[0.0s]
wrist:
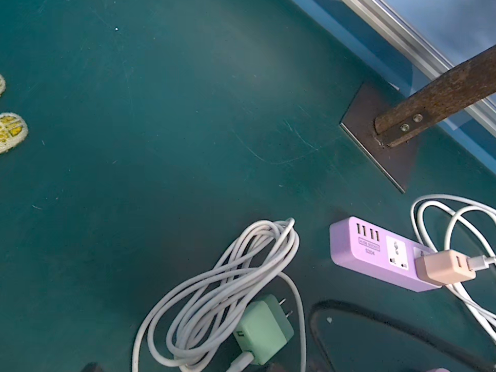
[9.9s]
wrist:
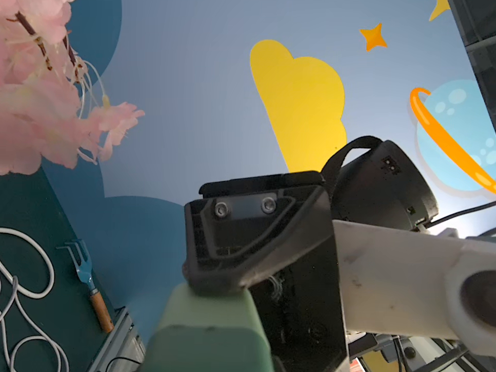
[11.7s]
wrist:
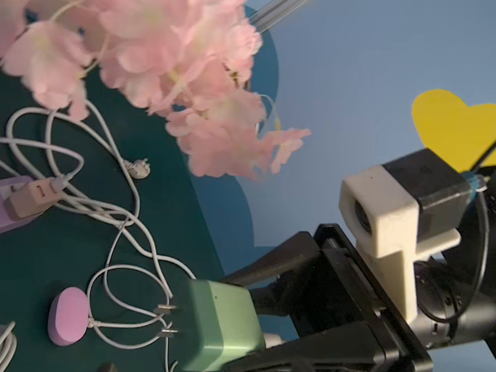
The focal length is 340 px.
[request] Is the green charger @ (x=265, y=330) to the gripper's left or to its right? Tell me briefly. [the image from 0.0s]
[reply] Hmm, right.
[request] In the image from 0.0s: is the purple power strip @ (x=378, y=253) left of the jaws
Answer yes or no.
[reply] no
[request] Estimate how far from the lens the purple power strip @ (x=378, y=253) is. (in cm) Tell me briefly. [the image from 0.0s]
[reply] That's 39.3 cm.
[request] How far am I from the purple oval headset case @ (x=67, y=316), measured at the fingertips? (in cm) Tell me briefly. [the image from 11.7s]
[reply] My estimate: 35.1 cm.
